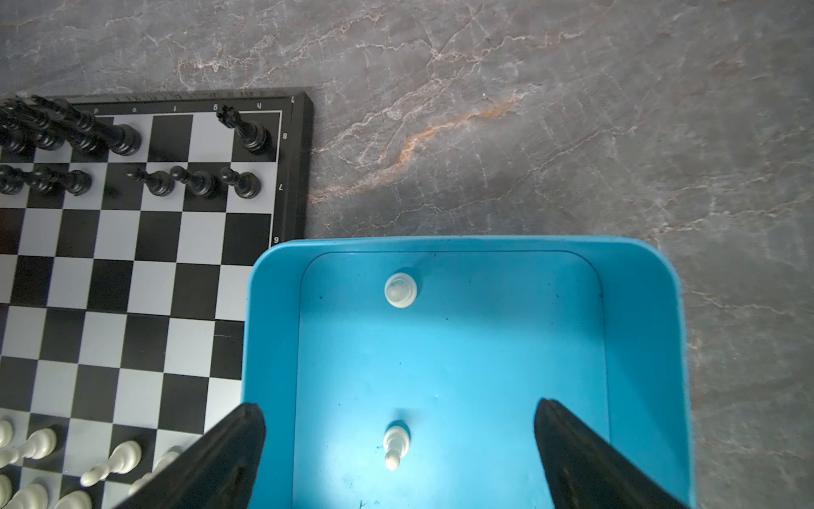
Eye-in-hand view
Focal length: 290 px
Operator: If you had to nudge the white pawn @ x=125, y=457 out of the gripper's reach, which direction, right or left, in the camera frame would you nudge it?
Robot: Left.
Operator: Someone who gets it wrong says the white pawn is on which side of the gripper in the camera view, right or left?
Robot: Right.
